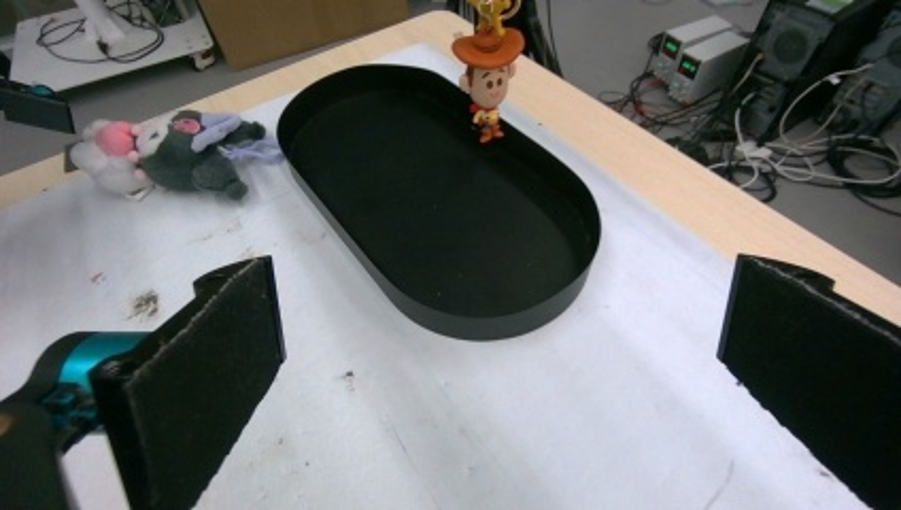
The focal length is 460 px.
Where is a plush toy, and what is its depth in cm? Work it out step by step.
Location: (185, 143)
Endpoints: (190, 190), (202, 112)
Apparent span = sqrt((202 - 190)**2 + (190 - 112)**2) = 79 px
Physical span ~ 6.2 cm
Distance = focal length * physical span / apparent span = 460 * 6.2 / 79 = 36.1 cm
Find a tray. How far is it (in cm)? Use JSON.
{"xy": [464, 217], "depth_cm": 34.1}
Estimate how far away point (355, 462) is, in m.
0.241
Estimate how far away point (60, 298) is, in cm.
32.0
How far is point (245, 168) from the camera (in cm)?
39.2
